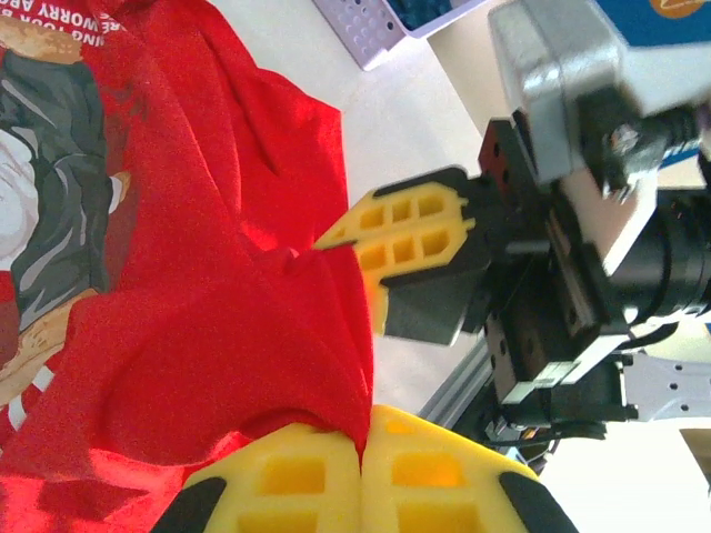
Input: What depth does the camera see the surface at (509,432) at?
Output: 50.5 cm
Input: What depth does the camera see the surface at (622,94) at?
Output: 10.5 cm
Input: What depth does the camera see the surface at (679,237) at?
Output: 16.1 cm
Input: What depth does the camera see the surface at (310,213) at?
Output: 40.1 cm
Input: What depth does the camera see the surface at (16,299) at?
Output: 25.9 cm
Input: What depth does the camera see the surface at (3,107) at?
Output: 28.5 cm
